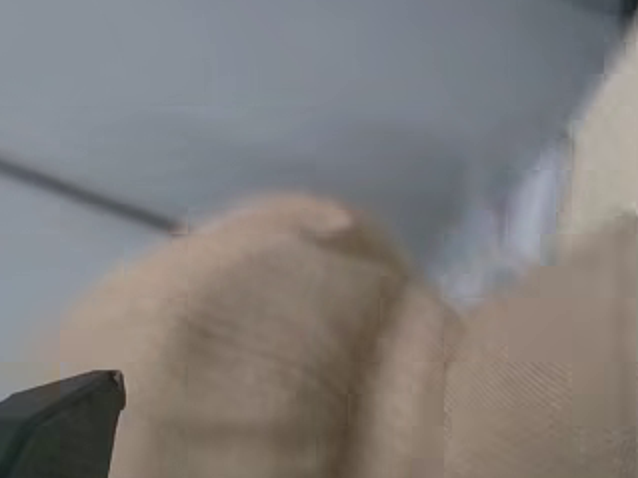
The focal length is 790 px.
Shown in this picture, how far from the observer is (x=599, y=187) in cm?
62.6

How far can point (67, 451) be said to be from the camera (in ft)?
0.270

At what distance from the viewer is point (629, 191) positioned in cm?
56.5

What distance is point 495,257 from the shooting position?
0.718 meters

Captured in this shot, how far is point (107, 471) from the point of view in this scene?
0.095m
